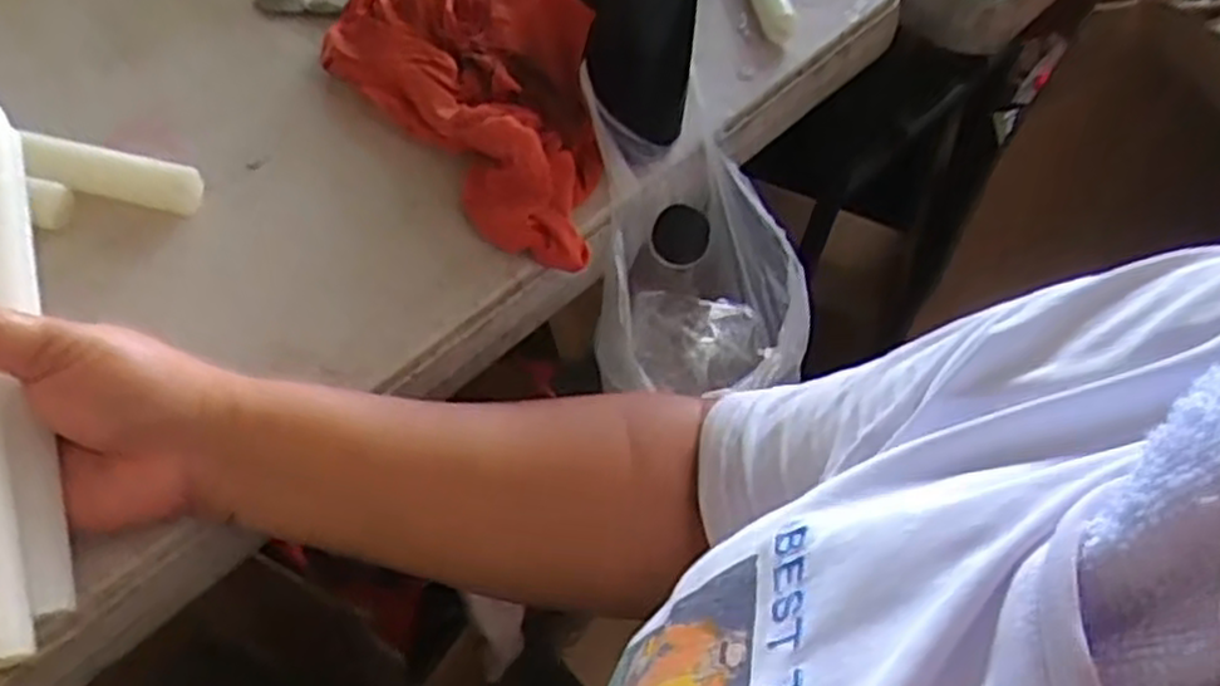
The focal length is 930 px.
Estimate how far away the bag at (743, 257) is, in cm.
51.6
